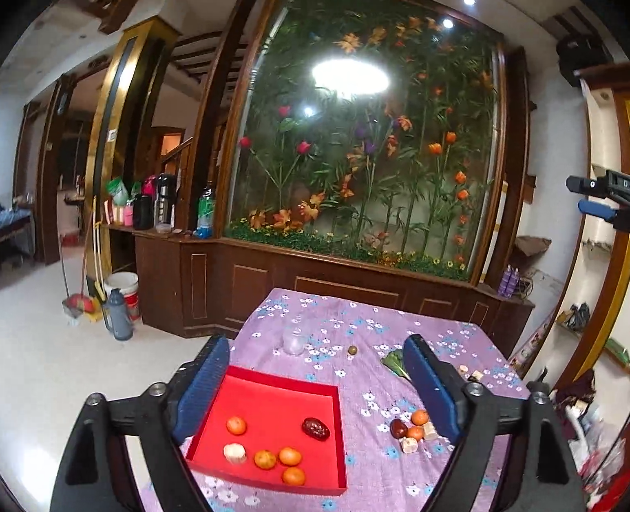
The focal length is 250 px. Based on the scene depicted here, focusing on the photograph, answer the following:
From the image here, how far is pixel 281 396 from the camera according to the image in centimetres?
43.9

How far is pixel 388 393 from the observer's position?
49.4 cm

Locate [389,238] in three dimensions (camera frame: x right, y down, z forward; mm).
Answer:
(490, -118, 1598)

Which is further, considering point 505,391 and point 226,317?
point 226,317

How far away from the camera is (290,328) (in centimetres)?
70.2

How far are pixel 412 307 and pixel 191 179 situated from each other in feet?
5.623

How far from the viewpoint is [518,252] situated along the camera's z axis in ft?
4.727

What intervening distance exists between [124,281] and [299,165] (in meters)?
1.560

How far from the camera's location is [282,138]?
4.727 ft

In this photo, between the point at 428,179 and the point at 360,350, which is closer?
the point at 360,350

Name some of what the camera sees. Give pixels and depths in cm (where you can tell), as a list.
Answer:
- purple flowered tablecloth (370,319): 84.1 cm
- small brown ball (352,351): 63.1 cm
- clear jar (294,340)
- pale chunk (234,453): 27.1 cm
- flower display (365,196): 152.5 cm
- red tray (317,391): 46.3 cm

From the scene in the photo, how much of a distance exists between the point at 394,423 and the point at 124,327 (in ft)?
5.852

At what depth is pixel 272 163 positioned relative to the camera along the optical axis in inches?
58.93

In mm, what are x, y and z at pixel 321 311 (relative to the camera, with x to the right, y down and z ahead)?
(20, 187, 830)

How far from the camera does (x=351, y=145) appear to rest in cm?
142.6

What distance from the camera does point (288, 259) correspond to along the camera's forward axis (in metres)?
1.557

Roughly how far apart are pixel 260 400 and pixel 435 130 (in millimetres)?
1716

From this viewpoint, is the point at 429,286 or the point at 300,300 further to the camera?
the point at 429,286
